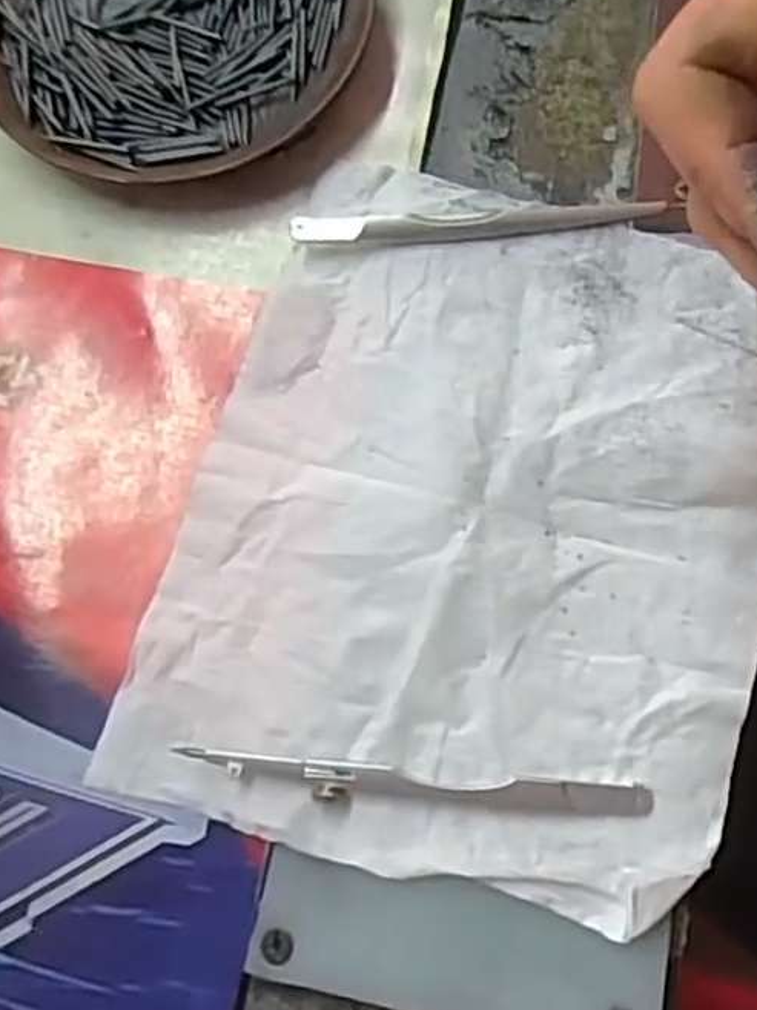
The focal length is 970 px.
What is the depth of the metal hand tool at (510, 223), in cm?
27.2
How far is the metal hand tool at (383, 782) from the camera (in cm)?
22.8
